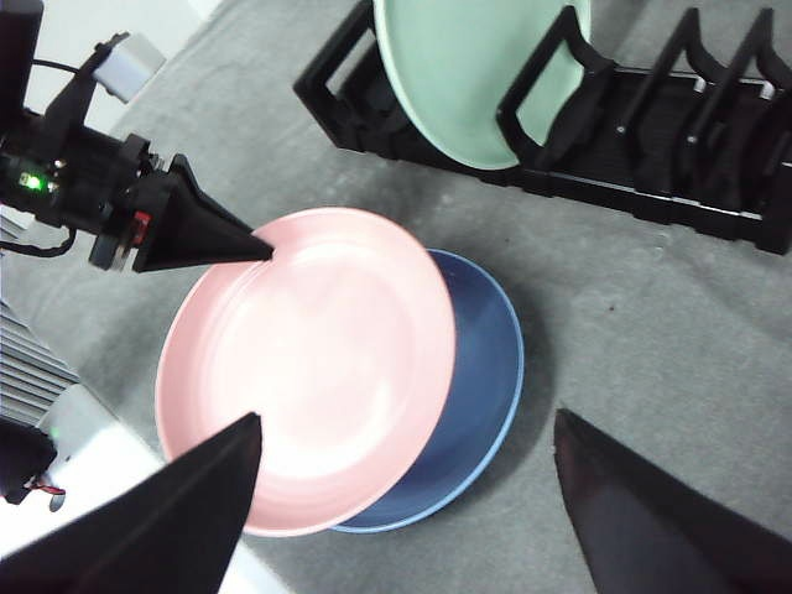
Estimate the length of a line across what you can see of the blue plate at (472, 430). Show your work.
Real size ≈ 16.2 cm
Opposite edges: (405, 525), (491, 277)
Apparent size = √((491 − 405)² + (525 − 277)²) = 262 px
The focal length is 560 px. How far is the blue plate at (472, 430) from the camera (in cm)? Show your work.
Depth = focal length × real size ÷ apparent size = 560 × 16.2 ÷ 262 = 34.6 cm
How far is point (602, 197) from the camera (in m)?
0.387
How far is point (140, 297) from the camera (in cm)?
58.3
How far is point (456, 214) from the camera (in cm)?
45.2
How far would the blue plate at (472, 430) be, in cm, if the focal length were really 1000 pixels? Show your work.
Depth = focal length × real size ÷ apparent size = 1000 × 16.2 ÷ 262 = 61.8 cm
